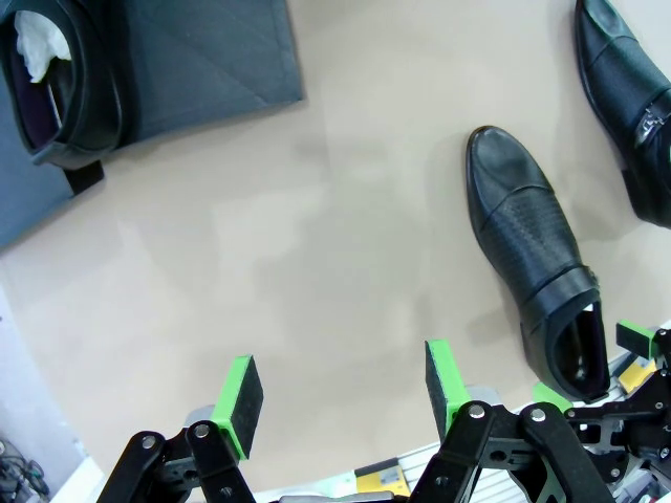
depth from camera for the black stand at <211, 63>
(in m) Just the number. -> 0.250
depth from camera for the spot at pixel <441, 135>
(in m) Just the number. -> 0.330
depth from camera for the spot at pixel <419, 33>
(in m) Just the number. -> 0.311
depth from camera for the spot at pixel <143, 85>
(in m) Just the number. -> 0.254
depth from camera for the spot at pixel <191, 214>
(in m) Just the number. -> 0.341
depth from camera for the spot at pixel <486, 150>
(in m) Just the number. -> 0.305
